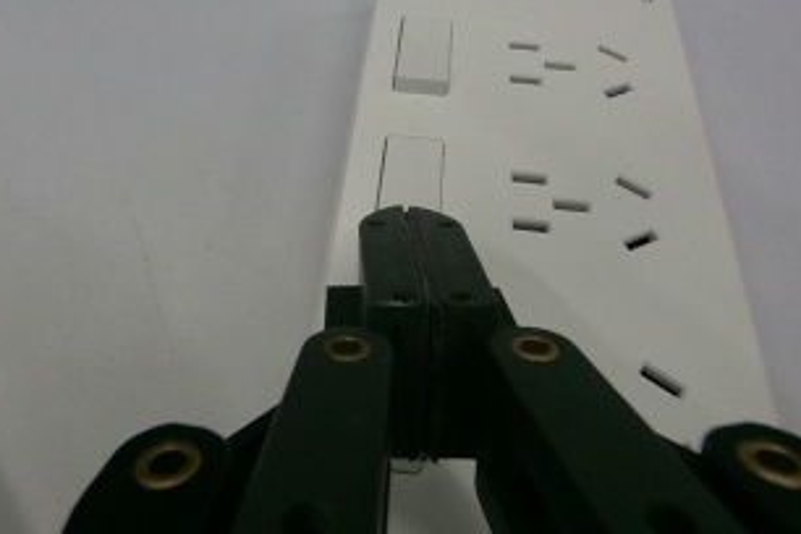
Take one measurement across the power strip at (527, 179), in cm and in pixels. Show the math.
Real size ≈ 8.3 cm
Endpoints: (352, 149), (723, 214)
Apparent size = √((723 - 352)² + (214 - 149)²) = 377 px
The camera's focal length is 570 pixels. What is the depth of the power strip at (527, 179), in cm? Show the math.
Distance from the camera = focal length · real size / apparent size = 570 · 8.3 / 377 = 12.5 cm
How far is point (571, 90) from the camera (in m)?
0.142
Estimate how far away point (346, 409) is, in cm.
6.1
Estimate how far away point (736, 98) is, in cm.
17.5
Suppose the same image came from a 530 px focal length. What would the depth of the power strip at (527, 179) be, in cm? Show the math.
Distance from the camera = focal length · real size / apparent size = 530 · 8.3 / 377 = 11.7 cm
